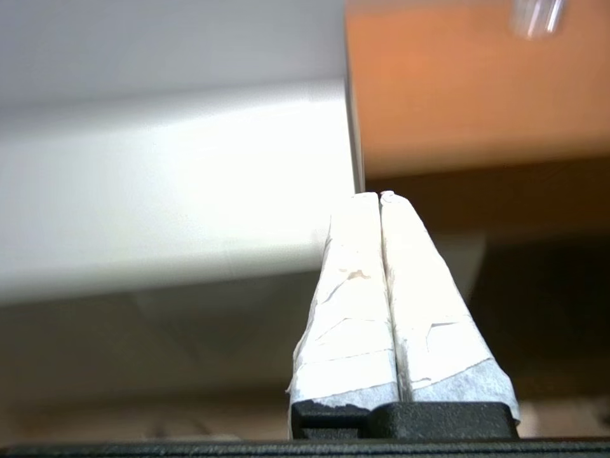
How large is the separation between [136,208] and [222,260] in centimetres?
16.5

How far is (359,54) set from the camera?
0.511 metres

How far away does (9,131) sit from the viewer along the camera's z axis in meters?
0.771

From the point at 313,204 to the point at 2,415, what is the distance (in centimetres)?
104.3

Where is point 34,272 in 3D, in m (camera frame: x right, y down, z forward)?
(-0.346, 0.056, 0.557)

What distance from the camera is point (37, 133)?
755 millimetres

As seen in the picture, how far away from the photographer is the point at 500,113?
1.355ft

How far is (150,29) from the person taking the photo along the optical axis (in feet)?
2.211

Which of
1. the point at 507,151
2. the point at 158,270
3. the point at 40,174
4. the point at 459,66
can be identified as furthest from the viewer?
the point at 40,174

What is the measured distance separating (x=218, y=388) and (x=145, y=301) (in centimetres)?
42.9

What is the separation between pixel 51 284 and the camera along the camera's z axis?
56.7 cm

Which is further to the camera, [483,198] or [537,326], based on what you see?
[537,326]

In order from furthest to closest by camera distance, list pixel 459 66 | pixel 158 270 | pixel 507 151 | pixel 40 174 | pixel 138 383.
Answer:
pixel 138 383, pixel 40 174, pixel 158 270, pixel 459 66, pixel 507 151

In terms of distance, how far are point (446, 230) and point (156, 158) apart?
18.09 inches

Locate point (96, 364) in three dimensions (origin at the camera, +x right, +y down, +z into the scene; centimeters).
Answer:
(-38.9, 25.4, 80.1)

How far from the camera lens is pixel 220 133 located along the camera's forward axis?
694 mm

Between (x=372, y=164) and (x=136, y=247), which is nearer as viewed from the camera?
(x=372, y=164)

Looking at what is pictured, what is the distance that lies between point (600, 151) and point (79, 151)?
29.23 inches

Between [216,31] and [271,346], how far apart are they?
1.788ft

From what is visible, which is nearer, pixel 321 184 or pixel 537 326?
pixel 321 184

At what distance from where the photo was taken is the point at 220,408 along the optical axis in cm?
100.2

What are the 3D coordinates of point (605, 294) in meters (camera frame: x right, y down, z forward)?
(0.795, 0.174, 1.007)

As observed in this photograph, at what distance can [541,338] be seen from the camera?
96.3 centimetres
